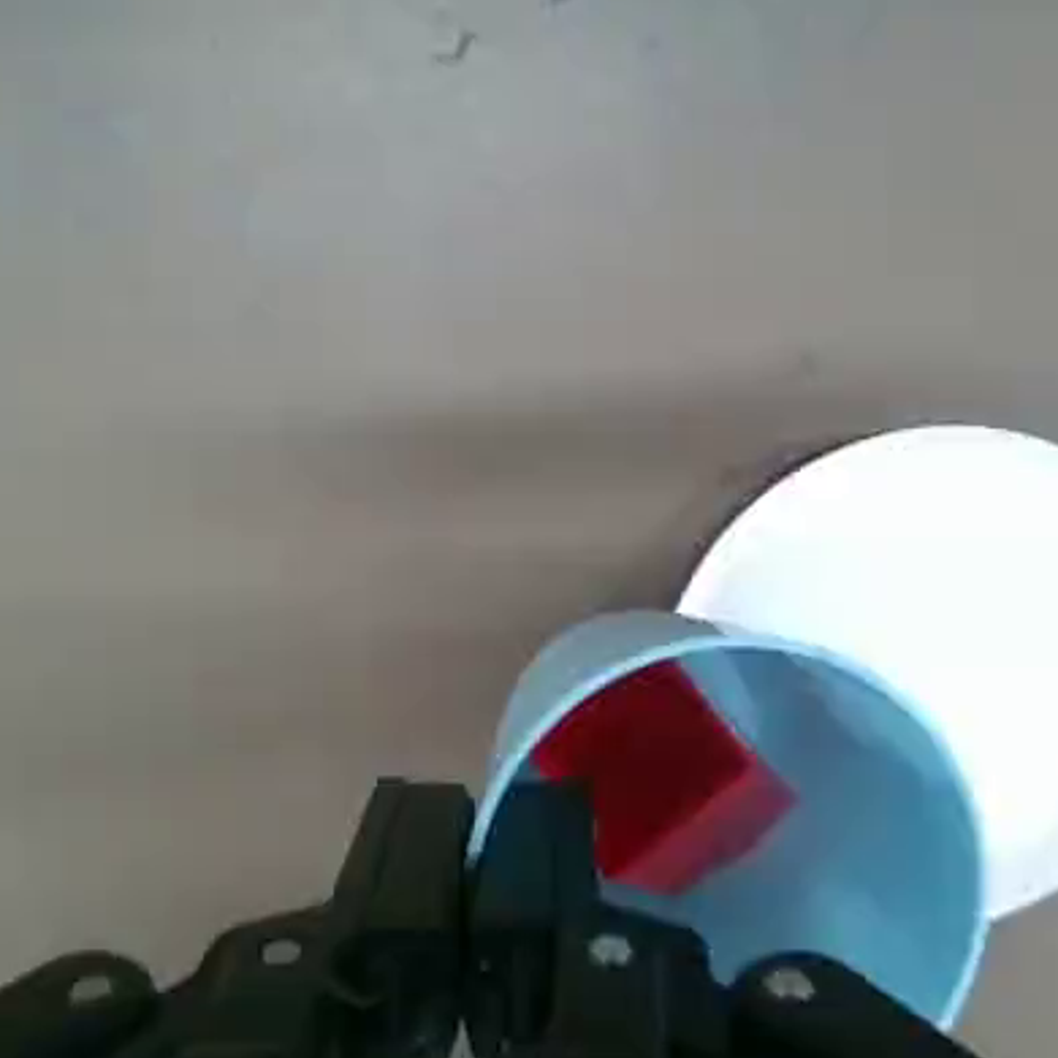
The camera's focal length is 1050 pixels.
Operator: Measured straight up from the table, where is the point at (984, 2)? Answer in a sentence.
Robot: Its height is 0 millimeters.
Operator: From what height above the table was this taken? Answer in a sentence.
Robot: It's 340 millimeters up.
